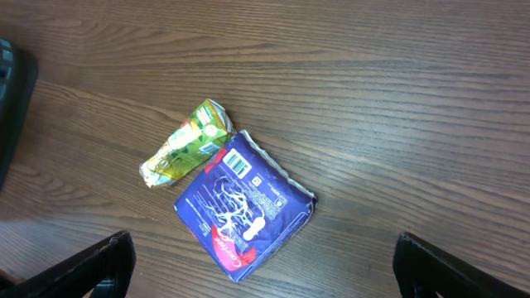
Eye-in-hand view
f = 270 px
**Question:** In this image, is the purple packet narrower than 22 cm? Answer yes or no.
**Answer:** yes

**Question:** the depth at the purple packet? Answer in cm. Digits only.
**Answer:** 29.0

**Question:** Estimate the distance between the camera and the barcode seen at (234, 161). Answer in cm. Digits only.
**Answer:** 29.9

